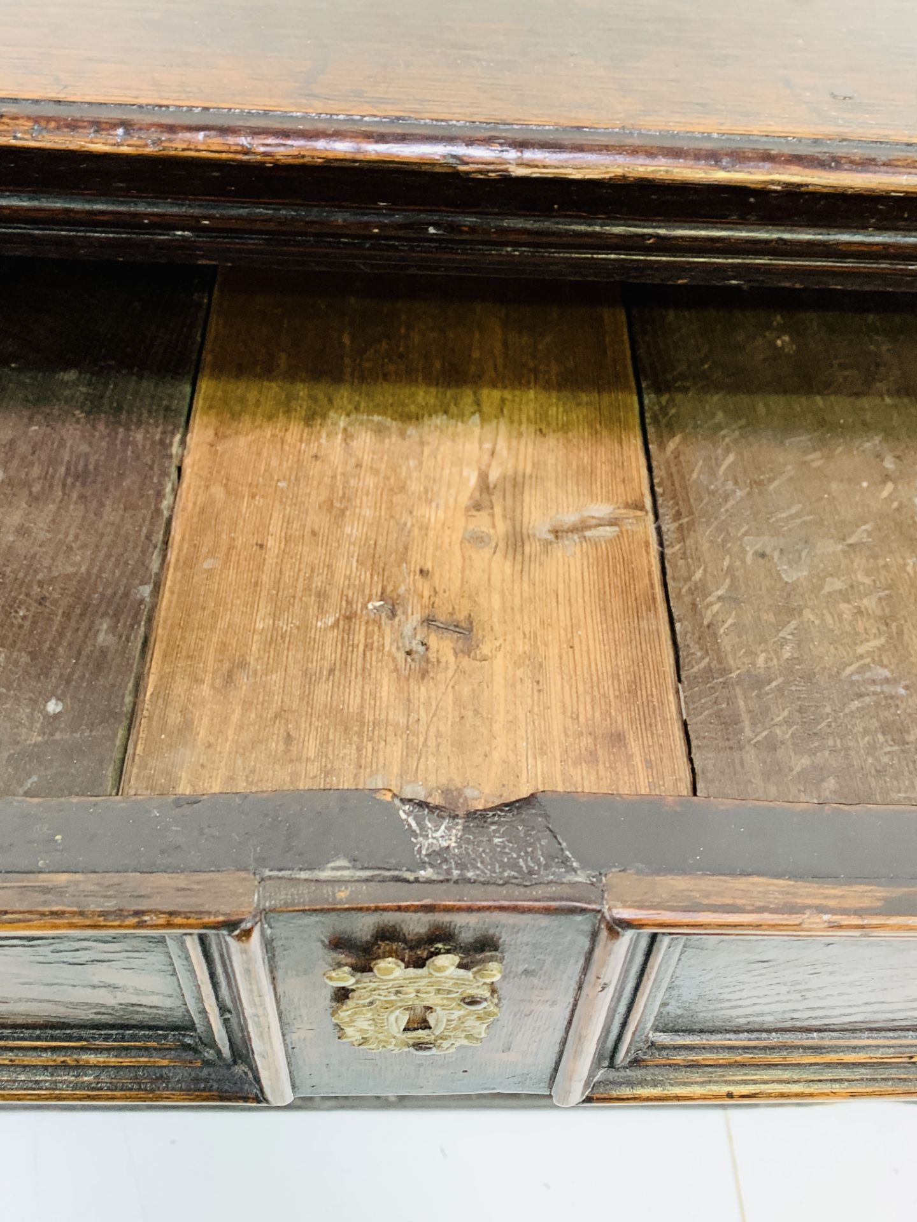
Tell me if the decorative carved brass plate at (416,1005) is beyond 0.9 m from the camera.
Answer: Nope.
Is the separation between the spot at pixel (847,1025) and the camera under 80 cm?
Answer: Yep.
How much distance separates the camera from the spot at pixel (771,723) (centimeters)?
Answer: 54.7
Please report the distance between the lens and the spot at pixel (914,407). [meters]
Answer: 0.640
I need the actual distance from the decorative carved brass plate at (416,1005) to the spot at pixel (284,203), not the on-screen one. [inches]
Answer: 10.6
